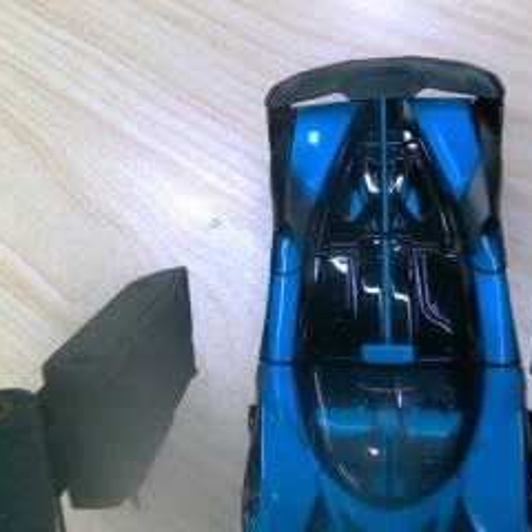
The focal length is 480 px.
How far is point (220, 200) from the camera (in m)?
0.168
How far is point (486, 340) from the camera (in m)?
0.118
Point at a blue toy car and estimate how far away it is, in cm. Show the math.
Location: (391, 420)
Edges: (268, 293), (508, 295)
Size in the image = √((508 - 268)² + (295 - 293)²) = 240 px
Real size ≈ 6.1 cm
Depth = focal length × real size / size in the image = 480 × 6.1 / 240 = 12.2 cm
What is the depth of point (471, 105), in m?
0.133
